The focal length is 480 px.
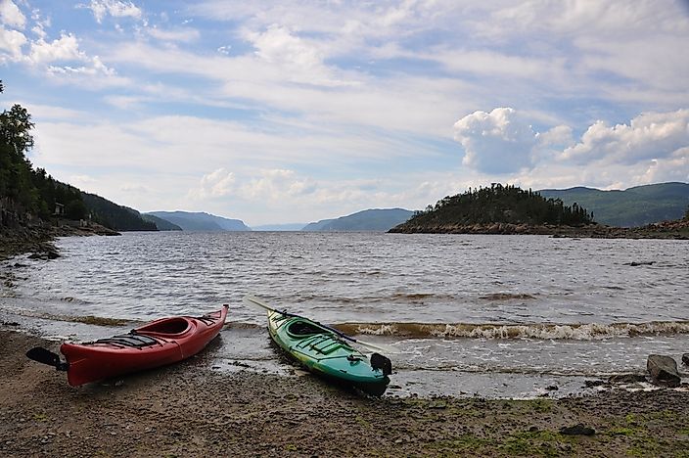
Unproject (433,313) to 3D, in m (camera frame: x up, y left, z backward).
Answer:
(-2.98, -3.12, -16.77)

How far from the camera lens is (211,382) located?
9.14m

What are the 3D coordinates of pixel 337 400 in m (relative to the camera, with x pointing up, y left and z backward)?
(-2.94, 0.13, -8.15)

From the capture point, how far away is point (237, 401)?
7977 millimetres

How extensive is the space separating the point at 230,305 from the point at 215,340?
5.70 m

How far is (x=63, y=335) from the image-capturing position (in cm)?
1307

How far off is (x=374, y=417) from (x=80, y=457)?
3971 millimetres

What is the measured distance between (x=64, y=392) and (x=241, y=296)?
12995 mm

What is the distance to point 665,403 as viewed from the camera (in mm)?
7785

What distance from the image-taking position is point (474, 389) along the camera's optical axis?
9016 mm

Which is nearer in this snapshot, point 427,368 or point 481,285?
point 427,368

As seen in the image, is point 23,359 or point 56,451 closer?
point 56,451

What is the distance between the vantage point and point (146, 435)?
646cm

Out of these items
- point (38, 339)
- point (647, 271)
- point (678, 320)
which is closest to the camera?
point (38, 339)

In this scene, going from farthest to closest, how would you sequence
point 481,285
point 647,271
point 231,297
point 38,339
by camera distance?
point 647,271
point 481,285
point 231,297
point 38,339

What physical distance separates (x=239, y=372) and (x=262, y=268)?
26.1m

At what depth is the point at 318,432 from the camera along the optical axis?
670cm

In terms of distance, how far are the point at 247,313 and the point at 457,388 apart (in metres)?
9.43

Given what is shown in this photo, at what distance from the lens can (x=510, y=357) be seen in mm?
11297

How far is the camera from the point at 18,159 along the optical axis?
75250mm

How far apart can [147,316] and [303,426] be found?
11.3 metres

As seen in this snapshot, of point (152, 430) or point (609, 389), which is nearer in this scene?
point (152, 430)

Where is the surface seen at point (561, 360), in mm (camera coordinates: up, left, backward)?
(-3047, -5018, -11031)
